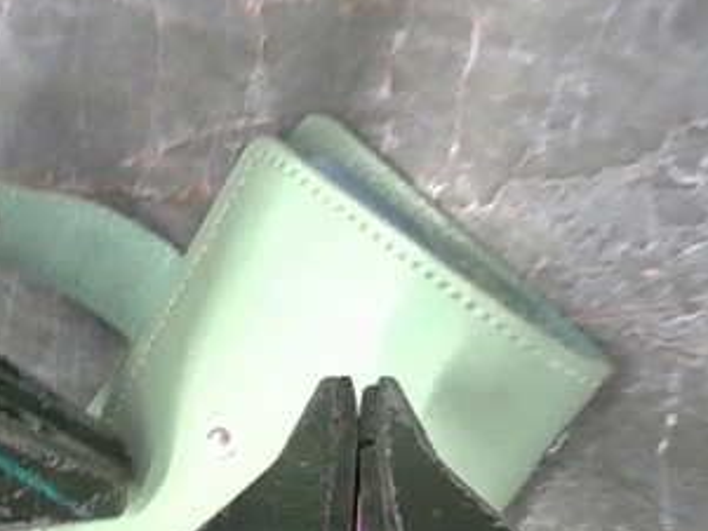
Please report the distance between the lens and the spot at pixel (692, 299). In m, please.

~0.171 m.

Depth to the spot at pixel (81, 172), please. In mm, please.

~222 mm.

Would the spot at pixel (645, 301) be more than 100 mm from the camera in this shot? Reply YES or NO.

YES.

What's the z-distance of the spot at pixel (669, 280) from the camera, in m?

~0.173 m.

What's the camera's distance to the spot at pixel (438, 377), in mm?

~177 mm.

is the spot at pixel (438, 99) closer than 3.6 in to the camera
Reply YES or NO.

NO.

